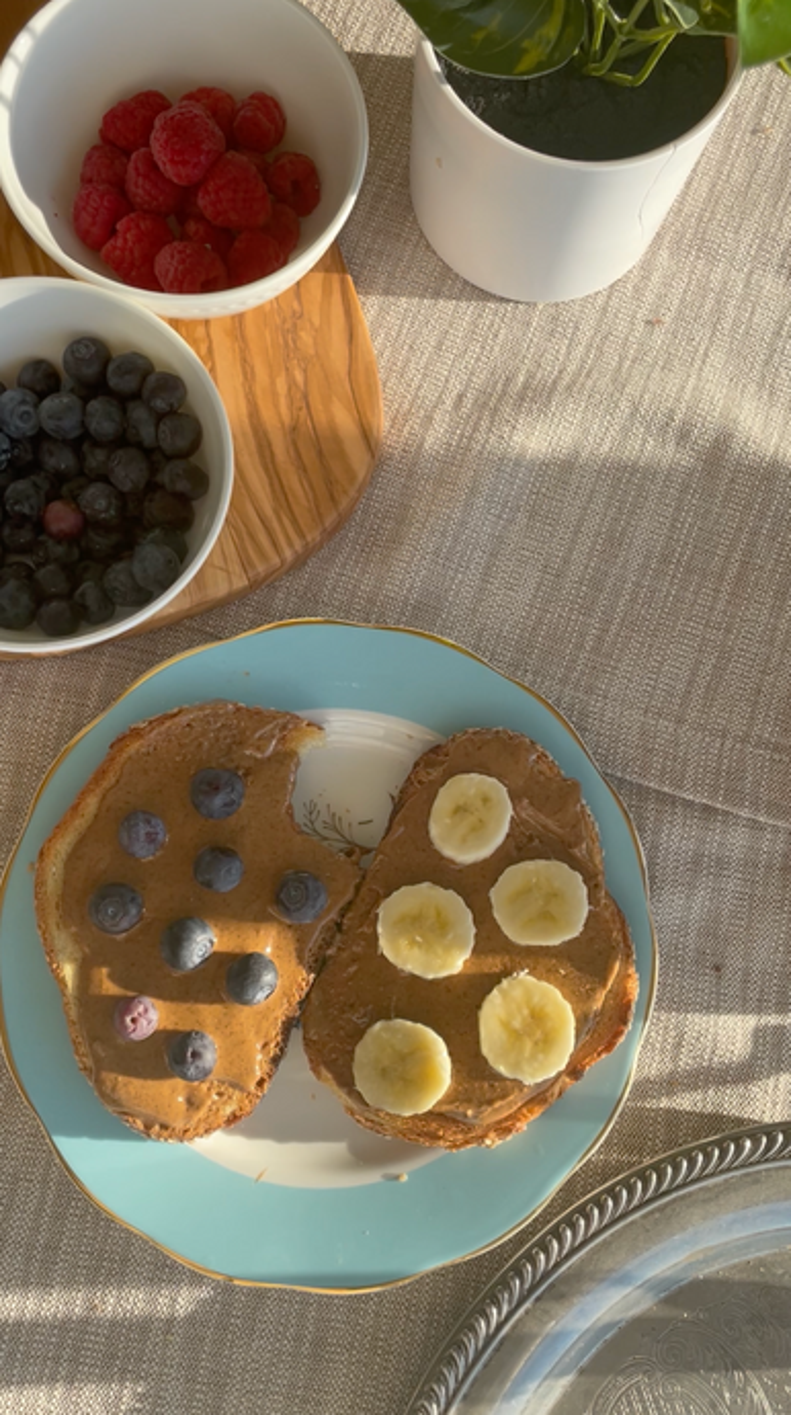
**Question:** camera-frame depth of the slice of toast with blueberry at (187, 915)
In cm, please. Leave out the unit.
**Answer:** 48.9

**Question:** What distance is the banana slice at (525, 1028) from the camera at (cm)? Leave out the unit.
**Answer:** 48.4

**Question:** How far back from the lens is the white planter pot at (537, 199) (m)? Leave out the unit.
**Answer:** 0.443

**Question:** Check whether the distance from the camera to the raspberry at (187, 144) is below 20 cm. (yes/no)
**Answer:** No.

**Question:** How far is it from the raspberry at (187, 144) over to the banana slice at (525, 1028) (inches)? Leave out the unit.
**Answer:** 11.1

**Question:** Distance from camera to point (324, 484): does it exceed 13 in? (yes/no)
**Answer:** Yes.

